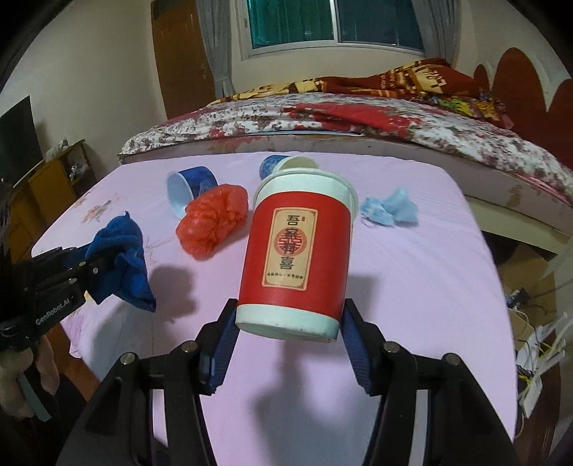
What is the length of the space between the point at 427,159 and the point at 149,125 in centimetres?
292.1

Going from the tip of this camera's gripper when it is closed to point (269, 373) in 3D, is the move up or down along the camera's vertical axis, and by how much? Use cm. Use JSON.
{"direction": "down", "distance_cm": 6.0}

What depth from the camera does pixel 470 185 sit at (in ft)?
1.310

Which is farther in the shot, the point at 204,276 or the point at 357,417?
the point at 204,276

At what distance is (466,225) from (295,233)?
0.285 metres

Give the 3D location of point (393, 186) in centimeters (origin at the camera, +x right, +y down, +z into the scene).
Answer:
(17.0, -9.8, 32.1)

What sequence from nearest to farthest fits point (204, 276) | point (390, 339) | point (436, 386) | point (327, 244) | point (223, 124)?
point (436, 386) < point (327, 244) < point (390, 339) < point (204, 276) < point (223, 124)

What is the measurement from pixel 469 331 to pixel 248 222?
287mm

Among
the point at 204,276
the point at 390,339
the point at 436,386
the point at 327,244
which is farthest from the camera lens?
the point at 204,276

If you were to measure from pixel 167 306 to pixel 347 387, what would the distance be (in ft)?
0.620

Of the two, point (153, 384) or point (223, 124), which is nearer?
point (153, 384)

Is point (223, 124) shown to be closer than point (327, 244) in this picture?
No

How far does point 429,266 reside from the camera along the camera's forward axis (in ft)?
0.652

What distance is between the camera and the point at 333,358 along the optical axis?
15.1cm

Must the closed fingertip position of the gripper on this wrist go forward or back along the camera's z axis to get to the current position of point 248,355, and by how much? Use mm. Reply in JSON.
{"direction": "forward", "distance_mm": 31}

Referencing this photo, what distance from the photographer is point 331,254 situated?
10.0 centimetres

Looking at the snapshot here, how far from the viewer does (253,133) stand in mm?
528

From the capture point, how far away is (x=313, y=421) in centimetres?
11.6

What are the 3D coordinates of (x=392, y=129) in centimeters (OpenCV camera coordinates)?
(23.4, -26.6, 40.6)

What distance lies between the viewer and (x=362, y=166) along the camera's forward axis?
0.387 metres

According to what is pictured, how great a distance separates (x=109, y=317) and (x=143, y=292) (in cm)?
11.1

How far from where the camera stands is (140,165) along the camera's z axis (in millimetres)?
616

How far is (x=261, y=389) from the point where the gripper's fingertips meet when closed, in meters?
0.073

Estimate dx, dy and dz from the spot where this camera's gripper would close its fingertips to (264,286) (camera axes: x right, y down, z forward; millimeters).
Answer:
(-12, -20, -37)

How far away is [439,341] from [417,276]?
2.84 inches

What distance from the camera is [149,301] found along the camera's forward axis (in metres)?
0.170

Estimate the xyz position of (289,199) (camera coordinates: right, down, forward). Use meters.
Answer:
(0.000, -0.023, 0.106)
